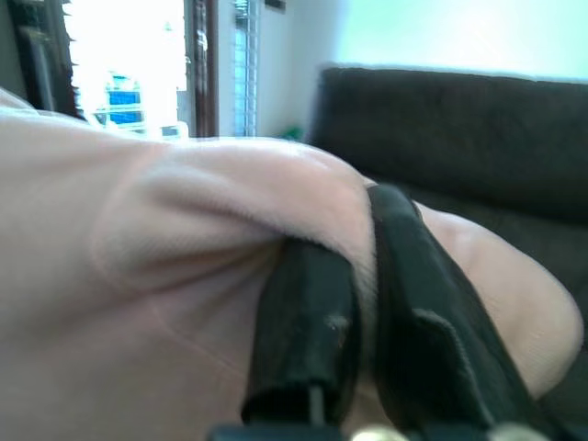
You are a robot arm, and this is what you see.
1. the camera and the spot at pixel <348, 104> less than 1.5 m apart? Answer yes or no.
Yes.
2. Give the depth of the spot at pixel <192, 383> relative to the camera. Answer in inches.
3.4 in.
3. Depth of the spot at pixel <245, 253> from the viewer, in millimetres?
72 mm.
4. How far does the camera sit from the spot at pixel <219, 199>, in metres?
0.071 m.
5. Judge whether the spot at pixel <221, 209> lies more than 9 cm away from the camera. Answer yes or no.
No.
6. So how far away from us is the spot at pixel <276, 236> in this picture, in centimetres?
6.8 cm.
